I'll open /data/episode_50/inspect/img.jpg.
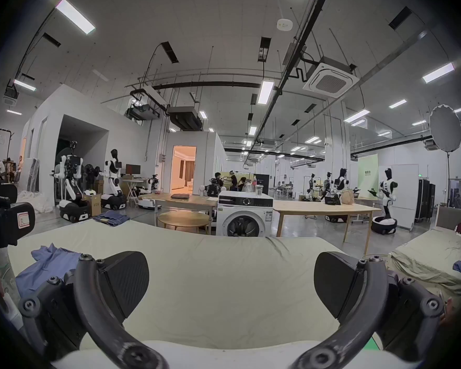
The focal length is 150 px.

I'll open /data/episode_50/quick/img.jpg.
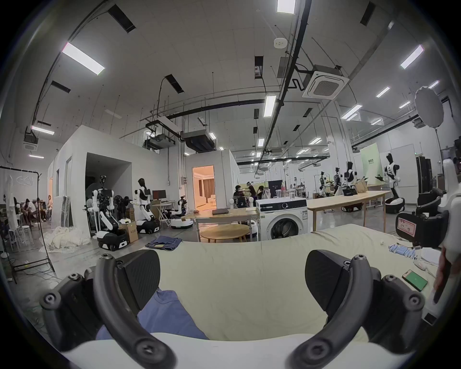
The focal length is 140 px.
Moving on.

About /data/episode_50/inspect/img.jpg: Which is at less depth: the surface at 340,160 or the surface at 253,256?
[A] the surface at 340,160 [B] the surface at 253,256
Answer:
B
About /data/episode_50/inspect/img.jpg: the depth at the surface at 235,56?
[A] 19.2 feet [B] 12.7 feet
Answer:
B
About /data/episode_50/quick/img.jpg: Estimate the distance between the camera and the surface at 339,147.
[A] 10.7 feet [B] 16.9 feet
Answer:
B
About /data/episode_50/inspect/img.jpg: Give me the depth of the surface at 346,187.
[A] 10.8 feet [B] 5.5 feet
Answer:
A
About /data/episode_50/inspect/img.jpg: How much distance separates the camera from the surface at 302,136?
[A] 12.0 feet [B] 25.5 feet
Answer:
B
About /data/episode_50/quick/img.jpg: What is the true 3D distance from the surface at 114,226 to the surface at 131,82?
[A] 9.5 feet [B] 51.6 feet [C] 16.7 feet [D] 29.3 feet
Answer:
C
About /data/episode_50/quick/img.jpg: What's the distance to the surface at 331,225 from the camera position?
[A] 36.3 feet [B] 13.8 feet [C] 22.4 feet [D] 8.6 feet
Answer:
D
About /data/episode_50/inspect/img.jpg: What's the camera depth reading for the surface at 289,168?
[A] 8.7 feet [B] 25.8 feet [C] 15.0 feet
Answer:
B
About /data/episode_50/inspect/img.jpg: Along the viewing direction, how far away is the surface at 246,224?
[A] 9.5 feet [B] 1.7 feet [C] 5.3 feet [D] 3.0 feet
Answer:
C
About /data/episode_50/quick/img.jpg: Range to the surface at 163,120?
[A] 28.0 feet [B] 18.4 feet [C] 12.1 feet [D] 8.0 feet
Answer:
C
